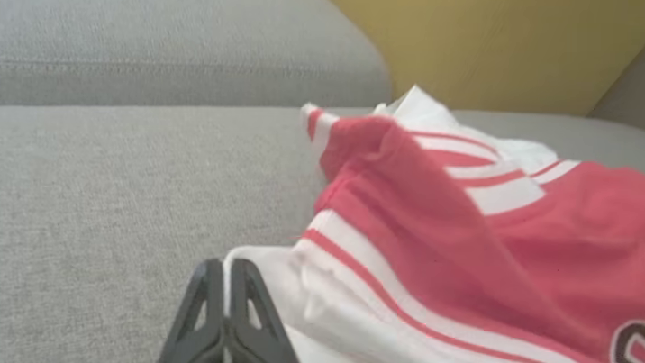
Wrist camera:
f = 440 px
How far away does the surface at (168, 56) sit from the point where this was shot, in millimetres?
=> Maybe 428 millimetres.
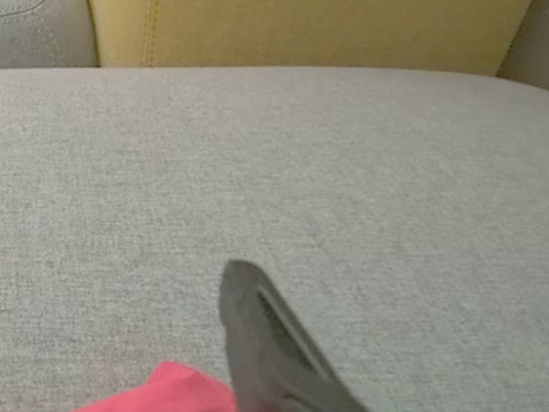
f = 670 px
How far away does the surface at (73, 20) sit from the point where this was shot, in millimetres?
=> Maybe 529 millimetres.
